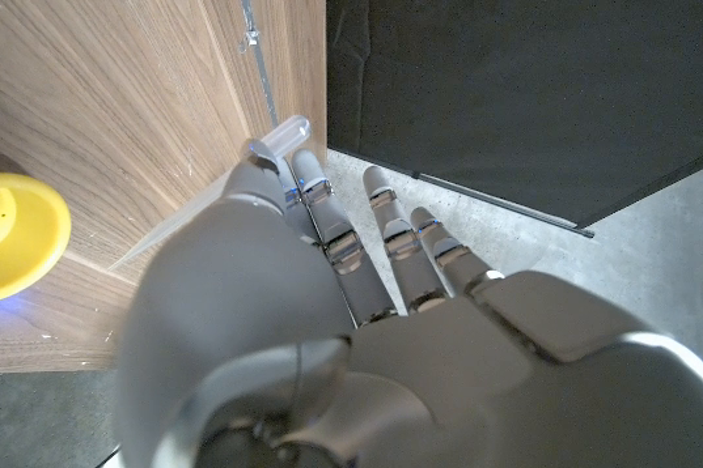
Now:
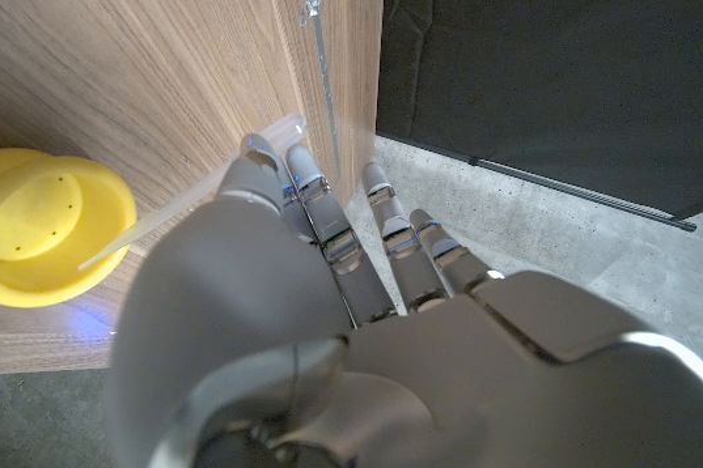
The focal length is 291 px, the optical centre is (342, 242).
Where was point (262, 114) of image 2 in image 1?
[203, 131]
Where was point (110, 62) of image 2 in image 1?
[46, 88]
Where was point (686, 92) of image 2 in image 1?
[572, 123]
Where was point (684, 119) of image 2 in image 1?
[573, 145]
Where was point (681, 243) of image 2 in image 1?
[585, 248]
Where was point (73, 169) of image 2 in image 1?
[9, 181]
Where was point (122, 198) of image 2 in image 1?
[57, 207]
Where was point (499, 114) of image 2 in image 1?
[433, 134]
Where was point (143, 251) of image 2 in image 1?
[78, 257]
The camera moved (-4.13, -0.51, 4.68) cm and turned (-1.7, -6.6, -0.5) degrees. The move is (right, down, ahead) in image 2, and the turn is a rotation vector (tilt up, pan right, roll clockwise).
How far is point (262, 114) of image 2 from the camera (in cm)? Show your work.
Match in image 1: (203, 131)
Lens distortion: small, but non-square pixels can throw off triangulation
Estimated depth ≈ 37.4 cm
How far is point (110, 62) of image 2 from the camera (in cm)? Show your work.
Match in image 1: (46, 88)
Lens distortion: small, but non-square pixels can throw off triangulation
Estimated depth ≈ 19.7 cm
